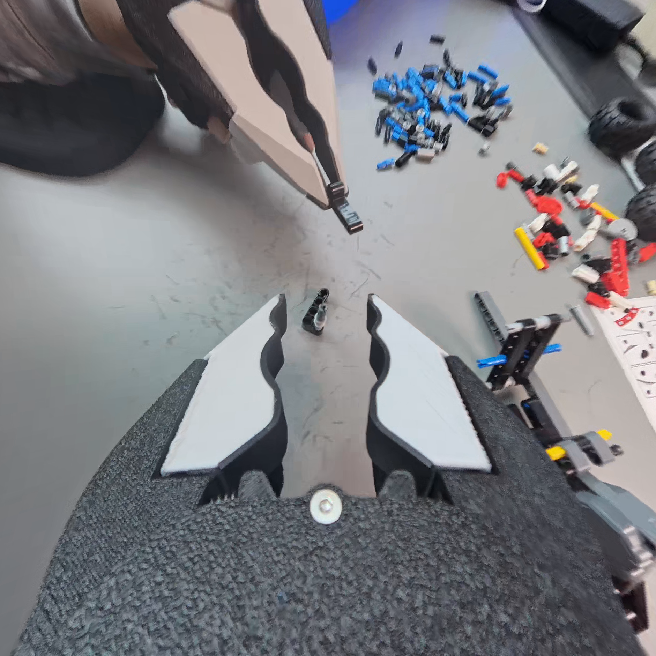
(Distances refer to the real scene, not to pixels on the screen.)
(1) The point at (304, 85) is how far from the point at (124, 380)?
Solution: About 0.192 meters
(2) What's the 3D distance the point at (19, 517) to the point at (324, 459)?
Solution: About 0.154 meters
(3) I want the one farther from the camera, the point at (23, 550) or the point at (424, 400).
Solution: The point at (23, 550)
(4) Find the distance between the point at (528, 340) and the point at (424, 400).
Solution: About 0.114 meters
